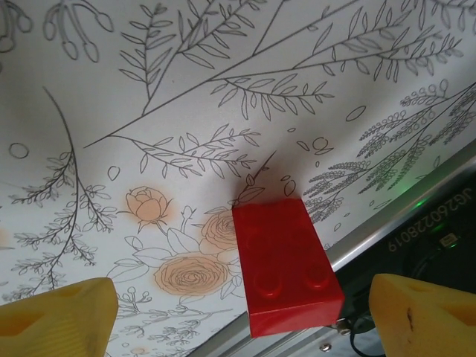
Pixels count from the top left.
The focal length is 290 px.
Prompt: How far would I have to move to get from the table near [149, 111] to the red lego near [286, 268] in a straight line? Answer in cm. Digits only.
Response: 7.0

